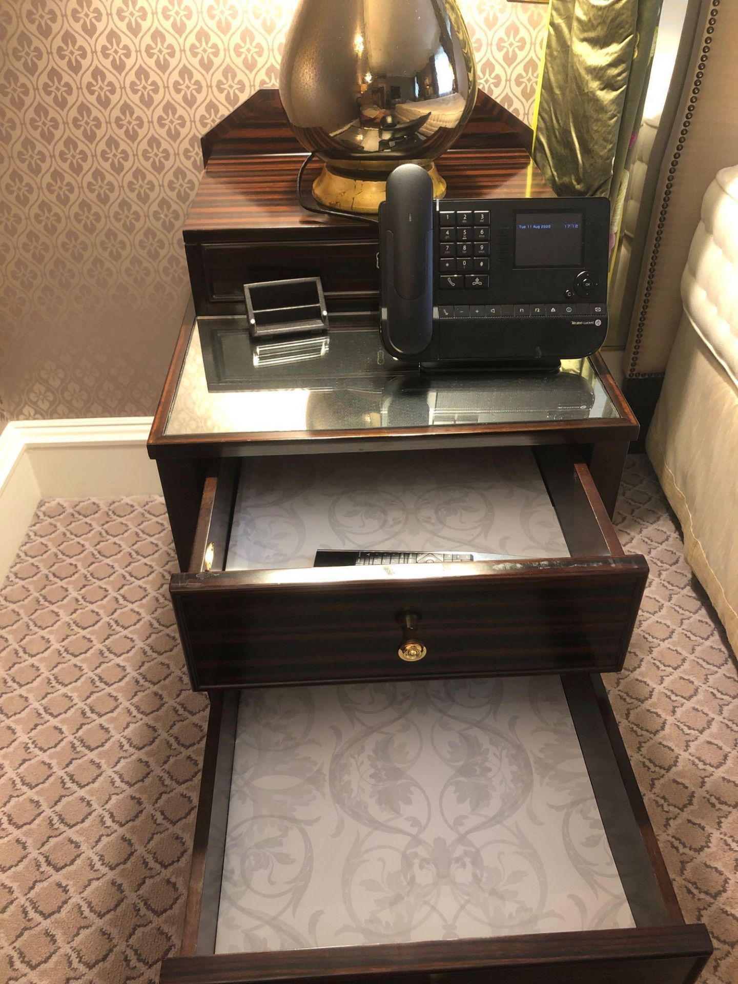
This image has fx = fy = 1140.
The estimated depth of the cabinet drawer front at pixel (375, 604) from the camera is 1.10m.
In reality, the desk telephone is 0.24m wide.
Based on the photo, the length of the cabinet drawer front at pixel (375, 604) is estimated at 0.44m.
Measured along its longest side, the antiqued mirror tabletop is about 0.47m.
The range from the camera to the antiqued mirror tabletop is 1.23m.
